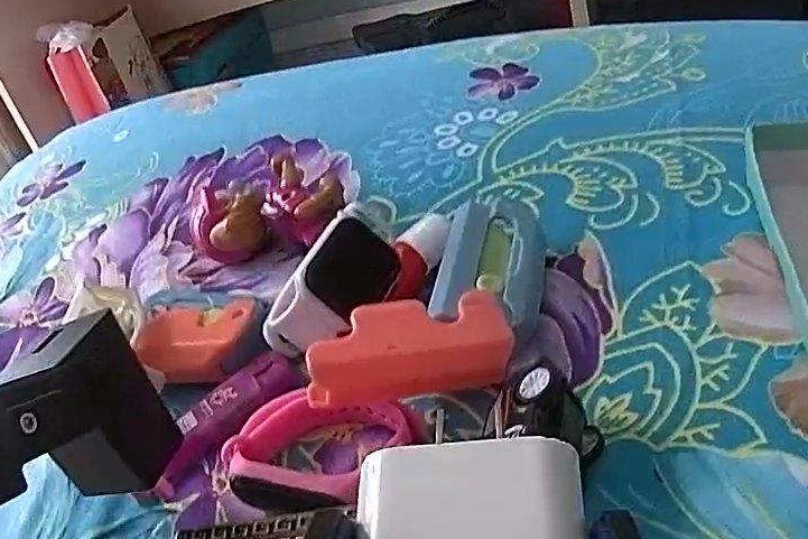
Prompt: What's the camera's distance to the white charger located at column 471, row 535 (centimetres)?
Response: 11.0

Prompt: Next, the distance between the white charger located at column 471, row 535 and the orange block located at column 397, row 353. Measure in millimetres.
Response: 114

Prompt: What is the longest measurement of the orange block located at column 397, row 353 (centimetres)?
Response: 6.9

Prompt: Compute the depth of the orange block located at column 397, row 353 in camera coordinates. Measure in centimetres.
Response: 21.7

